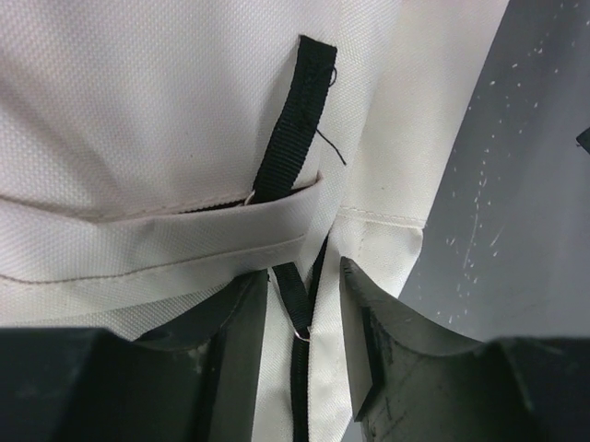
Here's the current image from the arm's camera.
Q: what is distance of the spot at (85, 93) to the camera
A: 7.7 cm.
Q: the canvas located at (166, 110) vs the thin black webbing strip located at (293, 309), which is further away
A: The thin black webbing strip.
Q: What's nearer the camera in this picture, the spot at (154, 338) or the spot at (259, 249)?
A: The spot at (154, 338).
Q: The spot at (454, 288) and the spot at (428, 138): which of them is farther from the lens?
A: The spot at (454, 288).
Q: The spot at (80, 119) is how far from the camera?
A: 7.8 cm.
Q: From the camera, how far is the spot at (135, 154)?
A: 8.8 cm.
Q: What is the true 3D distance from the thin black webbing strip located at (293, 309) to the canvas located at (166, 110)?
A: 8.6 cm.
